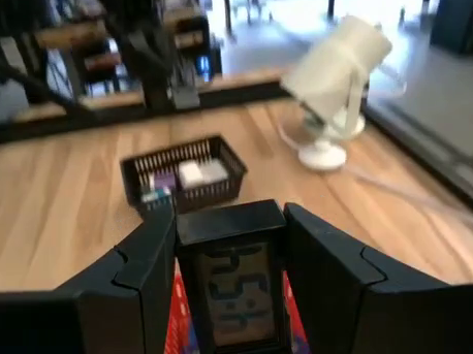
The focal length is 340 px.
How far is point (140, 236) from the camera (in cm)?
8.0
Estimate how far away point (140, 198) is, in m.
0.438
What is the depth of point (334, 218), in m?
0.415
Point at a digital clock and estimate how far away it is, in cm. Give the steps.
Position in the image: (230, 266)
Edges: (184, 280), (281, 276)
Size in pixels = √((281 - 184)² + (280 - 276)²) = 97 px
True size ≈ 2.9 cm
Depth = focal length × true size / size in pixels = 340 × 2.9 / 97 = 10.2 cm
